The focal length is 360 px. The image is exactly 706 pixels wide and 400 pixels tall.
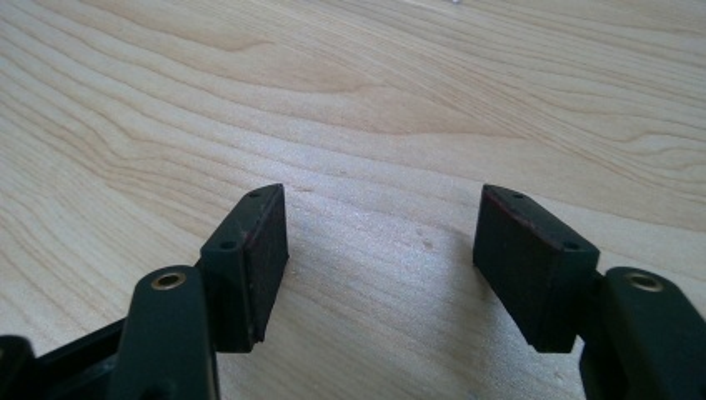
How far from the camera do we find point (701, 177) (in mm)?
124

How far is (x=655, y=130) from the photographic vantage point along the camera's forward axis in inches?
5.27

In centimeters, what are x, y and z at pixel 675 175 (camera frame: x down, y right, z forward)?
(-0.8, 11.2, 12.4)

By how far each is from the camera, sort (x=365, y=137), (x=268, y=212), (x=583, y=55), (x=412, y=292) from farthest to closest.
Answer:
(x=583, y=55) → (x=365, y=137) → (x=412, y=292) → (x=268, y=212)

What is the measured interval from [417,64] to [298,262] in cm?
9.6

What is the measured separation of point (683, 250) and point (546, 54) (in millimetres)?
91

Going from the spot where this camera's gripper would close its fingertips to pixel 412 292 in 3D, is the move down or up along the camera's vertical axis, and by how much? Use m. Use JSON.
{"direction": "down", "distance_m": 0.020}

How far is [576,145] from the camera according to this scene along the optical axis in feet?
0.428

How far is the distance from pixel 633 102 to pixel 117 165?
7.68 inches

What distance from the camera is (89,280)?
0.107m

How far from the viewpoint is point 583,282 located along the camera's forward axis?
67mm

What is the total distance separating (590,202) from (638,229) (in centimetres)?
1.6

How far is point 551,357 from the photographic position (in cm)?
9.5

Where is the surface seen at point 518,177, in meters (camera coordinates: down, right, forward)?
(-0.008, 0.057, 0.124)

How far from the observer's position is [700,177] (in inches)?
4.89

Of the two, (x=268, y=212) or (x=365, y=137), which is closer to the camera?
(x=268, y=212)

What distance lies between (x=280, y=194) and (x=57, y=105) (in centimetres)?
11.3

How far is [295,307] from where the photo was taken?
0.339 ft

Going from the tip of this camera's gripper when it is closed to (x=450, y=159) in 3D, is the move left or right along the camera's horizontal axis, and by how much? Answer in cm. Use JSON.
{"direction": "right", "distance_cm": 2.6}

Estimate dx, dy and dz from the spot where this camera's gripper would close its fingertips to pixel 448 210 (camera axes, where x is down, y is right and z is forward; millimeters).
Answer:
(-3, 23, 6)

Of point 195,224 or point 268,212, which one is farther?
point 195,224

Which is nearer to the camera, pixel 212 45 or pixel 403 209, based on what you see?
pixel 403 209

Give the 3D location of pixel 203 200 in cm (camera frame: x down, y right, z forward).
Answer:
(0.0, -4.9, 12.0)

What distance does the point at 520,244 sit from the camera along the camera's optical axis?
7.7 centimetres

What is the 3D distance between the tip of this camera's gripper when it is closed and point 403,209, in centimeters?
1.0

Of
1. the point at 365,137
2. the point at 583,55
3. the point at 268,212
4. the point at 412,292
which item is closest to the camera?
the point at 268,212
